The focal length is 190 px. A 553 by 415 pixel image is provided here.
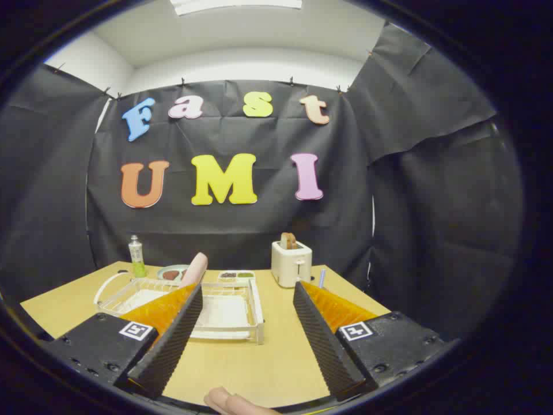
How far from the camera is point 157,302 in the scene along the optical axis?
0.090 metres

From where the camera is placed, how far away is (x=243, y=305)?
1.548ft

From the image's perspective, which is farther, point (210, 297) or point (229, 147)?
point (229, 147)

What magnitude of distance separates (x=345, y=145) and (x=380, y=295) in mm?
1085

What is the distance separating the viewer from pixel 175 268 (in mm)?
723

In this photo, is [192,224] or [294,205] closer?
[192,224]

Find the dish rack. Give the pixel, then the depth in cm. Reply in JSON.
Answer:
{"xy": [229, 311], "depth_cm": 43.5}

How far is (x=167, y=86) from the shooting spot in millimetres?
843

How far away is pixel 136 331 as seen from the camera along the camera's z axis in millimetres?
47

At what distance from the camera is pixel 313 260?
1.003 metres

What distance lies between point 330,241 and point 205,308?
793 mm

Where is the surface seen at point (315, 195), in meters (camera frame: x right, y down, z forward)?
(0.218, -0.079, 1.022)

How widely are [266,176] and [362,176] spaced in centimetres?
60.3

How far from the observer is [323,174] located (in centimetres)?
103.7

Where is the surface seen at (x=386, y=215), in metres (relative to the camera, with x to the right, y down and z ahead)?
(0.632, 0.048, 0.923)

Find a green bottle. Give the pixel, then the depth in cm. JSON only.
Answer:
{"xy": [136, 256], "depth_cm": 58.5}

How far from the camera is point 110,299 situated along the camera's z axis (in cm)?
28.8

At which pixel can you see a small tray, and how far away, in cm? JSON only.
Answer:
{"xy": [236, 275], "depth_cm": 71.9}

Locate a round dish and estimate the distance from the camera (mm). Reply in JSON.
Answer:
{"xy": [172, 272], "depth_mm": 670}

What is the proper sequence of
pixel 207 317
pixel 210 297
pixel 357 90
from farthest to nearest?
pixel 357 90 → pixel 210 297 → pixel 207 317

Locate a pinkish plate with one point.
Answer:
(194,268)

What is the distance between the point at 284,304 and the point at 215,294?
231 millimetres
